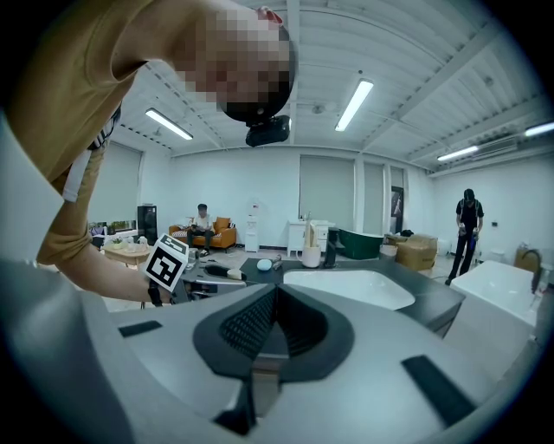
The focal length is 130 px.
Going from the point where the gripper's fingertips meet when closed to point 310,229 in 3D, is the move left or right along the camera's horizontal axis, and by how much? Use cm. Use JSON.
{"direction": "right", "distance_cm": 16.1}

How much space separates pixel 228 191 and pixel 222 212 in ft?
1.818

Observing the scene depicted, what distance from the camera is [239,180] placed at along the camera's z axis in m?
3.124

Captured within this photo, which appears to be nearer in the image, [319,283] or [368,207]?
[319,283]

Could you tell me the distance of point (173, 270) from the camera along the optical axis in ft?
0.592

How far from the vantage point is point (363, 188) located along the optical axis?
2.884m

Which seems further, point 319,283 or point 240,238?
point 240,238

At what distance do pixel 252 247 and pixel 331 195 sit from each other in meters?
2.279

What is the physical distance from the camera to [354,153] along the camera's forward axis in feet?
9.367

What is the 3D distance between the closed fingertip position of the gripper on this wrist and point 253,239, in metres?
2.915

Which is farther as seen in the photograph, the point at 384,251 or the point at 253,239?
the point at 253,239

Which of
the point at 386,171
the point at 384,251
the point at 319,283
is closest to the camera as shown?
the point at 319,283

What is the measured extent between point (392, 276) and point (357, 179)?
125.36 inches

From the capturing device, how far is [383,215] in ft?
9.774

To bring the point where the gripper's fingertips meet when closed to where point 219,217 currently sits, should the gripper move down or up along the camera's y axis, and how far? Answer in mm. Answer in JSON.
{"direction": "up", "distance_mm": 176}

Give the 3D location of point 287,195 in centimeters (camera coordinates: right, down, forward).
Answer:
(27.1, -62.4, 304.5)

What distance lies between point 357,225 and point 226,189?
11.257 feet

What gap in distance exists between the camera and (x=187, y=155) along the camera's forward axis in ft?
10.534

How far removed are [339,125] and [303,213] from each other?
199.4cm

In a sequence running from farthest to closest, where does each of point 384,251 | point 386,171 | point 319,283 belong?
1. point 386,171
2. point 384,251
3. point 319,283

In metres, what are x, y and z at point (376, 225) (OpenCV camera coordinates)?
(2.701, 0.081, 3.012)

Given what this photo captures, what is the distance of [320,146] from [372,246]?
254.9cm

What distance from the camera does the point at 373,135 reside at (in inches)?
83.01

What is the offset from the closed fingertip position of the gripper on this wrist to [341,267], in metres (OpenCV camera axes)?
(0.307, 0.156, 0.442)

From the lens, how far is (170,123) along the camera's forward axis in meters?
1.531

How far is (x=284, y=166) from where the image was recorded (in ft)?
9.867

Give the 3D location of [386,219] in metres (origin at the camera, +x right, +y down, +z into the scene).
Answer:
(2.943, -0.058, 2.895)
